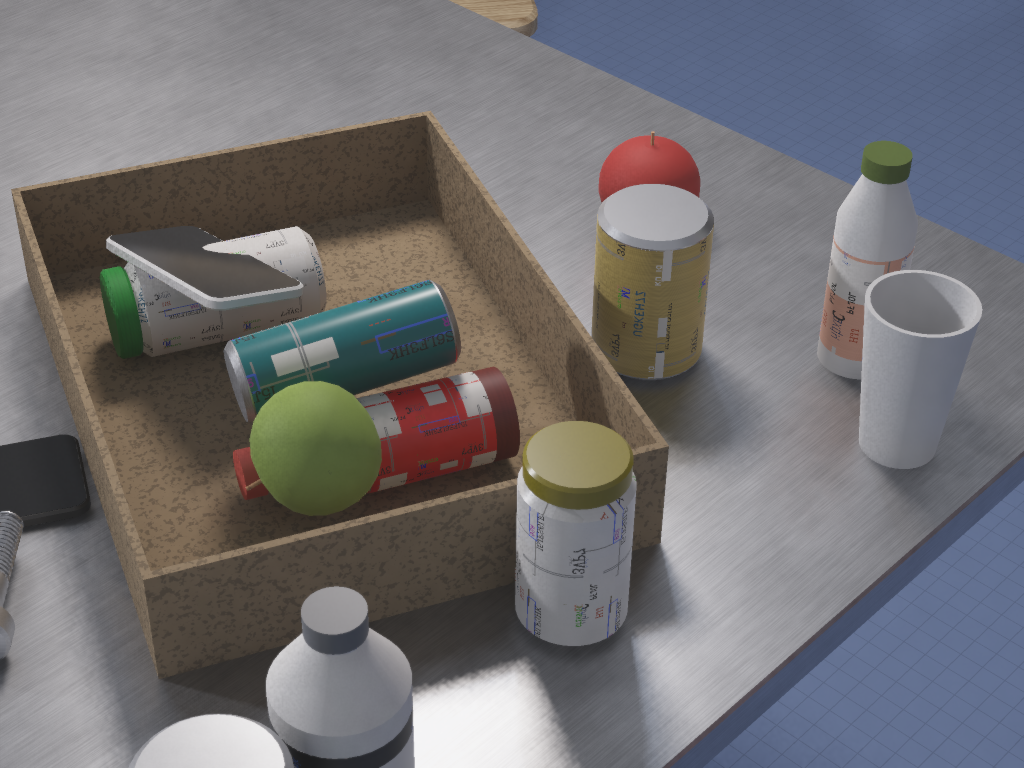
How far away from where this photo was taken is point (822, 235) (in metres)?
1.341

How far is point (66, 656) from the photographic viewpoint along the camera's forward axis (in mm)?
1007

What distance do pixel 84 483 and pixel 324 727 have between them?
13.43 inches

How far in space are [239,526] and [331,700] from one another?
277mm

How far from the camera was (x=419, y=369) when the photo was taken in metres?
1.097

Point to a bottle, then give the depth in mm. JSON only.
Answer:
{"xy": [342, 689], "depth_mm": 827}

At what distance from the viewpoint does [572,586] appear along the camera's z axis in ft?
3.217

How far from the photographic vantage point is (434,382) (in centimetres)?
110.6

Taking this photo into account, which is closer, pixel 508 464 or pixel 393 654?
pixel 393 654

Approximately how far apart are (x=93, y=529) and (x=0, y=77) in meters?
0.568

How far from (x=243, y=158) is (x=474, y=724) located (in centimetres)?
49.1

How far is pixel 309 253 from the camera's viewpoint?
1204 mm

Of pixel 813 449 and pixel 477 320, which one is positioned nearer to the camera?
pixel 813 449

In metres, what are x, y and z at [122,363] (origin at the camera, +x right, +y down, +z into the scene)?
(-0.256, -0.013, 1.207)

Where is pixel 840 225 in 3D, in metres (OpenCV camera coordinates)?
(0.206, -0.100, 1.154)

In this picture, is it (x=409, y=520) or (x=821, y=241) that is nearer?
(x=409, y=520)

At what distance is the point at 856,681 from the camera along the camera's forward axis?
6.424 feet

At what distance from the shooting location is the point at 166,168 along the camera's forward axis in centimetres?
126.7
